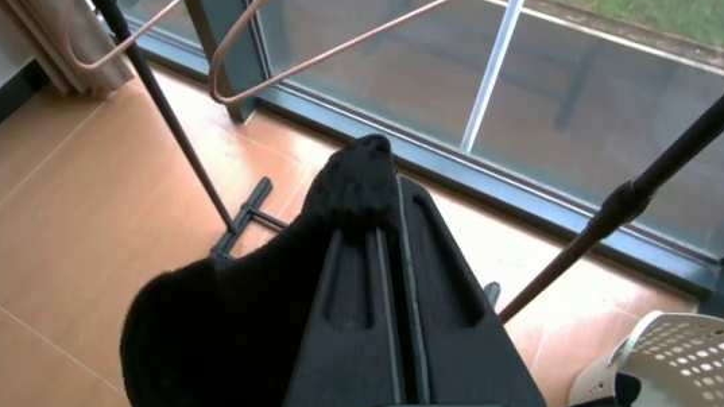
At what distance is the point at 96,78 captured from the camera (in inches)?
58.14

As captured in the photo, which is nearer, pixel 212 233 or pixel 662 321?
pixel 662 321

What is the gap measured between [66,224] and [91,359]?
1.456 feet

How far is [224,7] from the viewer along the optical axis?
1.21m

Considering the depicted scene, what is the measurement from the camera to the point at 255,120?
1522mm

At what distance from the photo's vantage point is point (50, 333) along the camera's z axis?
1158 mm

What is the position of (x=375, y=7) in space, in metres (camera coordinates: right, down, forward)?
(0.033, -0.485, 1.084)

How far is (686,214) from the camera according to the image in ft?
3.79

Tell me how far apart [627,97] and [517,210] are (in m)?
0.46

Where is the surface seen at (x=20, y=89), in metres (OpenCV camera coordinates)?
(-1.226, -0.410, 1.524)

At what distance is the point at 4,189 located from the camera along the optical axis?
1.37m

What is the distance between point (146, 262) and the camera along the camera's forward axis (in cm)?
126.3

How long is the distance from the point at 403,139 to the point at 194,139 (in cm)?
71.1

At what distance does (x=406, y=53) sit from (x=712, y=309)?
1064 mm

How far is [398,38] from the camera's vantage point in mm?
1132

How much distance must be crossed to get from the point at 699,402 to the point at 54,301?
1.72m

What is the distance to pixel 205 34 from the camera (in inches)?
48.04

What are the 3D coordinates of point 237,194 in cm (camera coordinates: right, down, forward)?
(-39.5, -2.6, 137.5)

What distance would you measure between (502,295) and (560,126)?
19.07 inches

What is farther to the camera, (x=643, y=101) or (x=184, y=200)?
(x=184, y=200)
